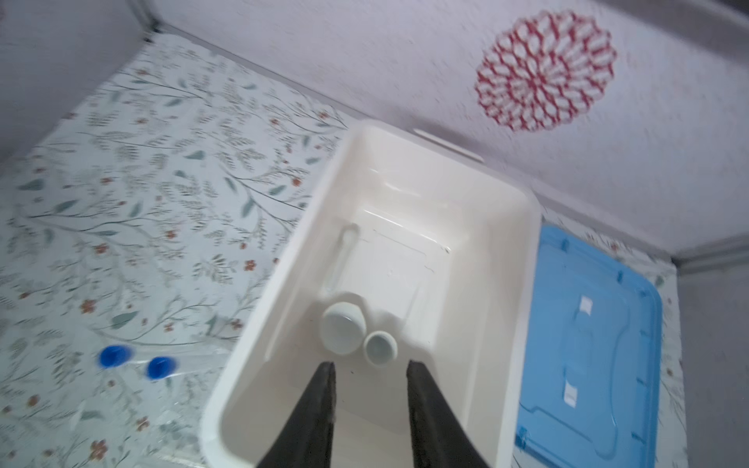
Can you tell me whether the small white cup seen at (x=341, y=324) is within 50 cm of the gripper's fingertips in a straight line?
a) Yes
b) No
Answer:
a)
The gripper won't move. Which way, right or left in this image, does the white tub seen at (x=438, y=268) have to travel to get in line with it?
a) left
b) right
Answer:
a)
